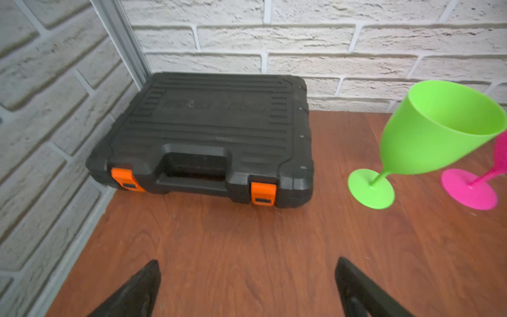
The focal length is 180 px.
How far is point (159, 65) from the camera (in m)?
0.433
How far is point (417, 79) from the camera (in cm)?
38.8
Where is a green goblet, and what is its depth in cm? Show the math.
Position in the image: (446, 119)
Opposite edges: (398, 107), (438, 168)
Size in the image = √((438 - 398)² + (168 - 107)²) = 73 px
Actual size ≈ 7.8 cm
Depth = focal length × actual size / size in the image = 180 × 7.8 / 73 = 19.2 cm
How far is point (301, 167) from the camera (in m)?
0.250
